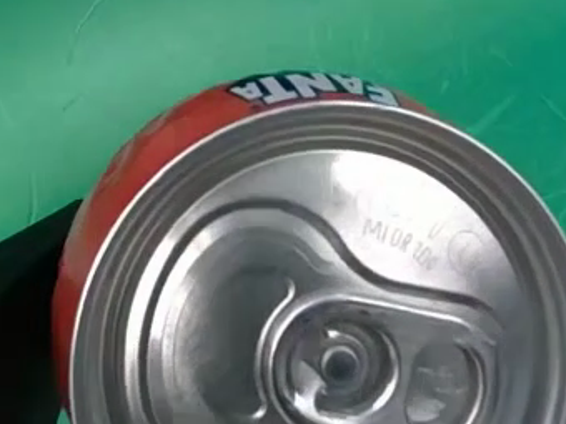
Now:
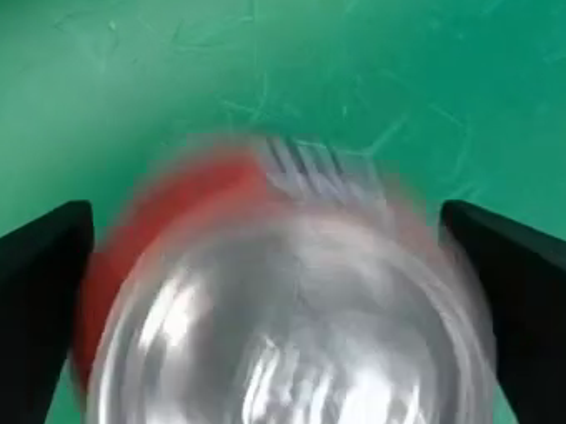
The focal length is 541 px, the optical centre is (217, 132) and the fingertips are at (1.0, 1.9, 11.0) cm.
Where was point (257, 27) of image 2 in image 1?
out of view
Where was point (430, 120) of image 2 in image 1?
[537, 110]
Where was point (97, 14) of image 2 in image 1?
out of view
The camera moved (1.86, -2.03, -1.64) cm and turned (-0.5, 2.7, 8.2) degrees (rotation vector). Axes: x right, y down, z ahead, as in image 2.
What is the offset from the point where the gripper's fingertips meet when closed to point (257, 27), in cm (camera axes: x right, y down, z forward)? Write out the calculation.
Same point in image 1: out of view, so can't triangulate
Depth by eye ≈ 20.1 cm
Right of the camera = (x − centre x) × depth / focal length = (257 − 217) × 20.1 / 541 = 1.5 cm
Down from the camera = (y − centre y) × depth / focal length = (27 − 132) × 20.1 / 541 = -3.9 cm
From the fingertips = (right, down, depth) − fingertips = (1.5, -3.9, 20.1) − (1.0, 1.9, 11.0) = (0.5, -5.8, 9.1) cm
Between the fingers? no
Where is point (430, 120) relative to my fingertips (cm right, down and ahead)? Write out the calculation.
Same point in image 1: (537, 110)
Lens distortion: small
Without the rotation = (537, 110) rotated by (0.5, -2.7, -8.2) degrees = (497, 63)
Shift in x = 497 − 430 = 67 px
Pixels from centre = 497 − 217 = 280 px
Depth = (focal length × move right − pixels from centre × move ahead) / shift = (541 × 1.86 − 280 × (-1.64)) / 67 = (1006.26 − (-459.2)) / 67 = 1465.46 / 67 = 21.9 cm
Right of the camera = (x − centre x) × depth / focal length = (430 − 217) × 21.9 / 541 = 8.6 cm
Down from the camera = (y − centre y) × depth / focal length = (120 − 132) × 21.9 / 541 = -0.5 cm
From the fingertips = (right, down, depth) − fingertips = (8.6, -0.5, 21.9) − (1.0, 1.9, 11.0) = (7.6, -2.4, 10.9) cm
Between the fingers? no
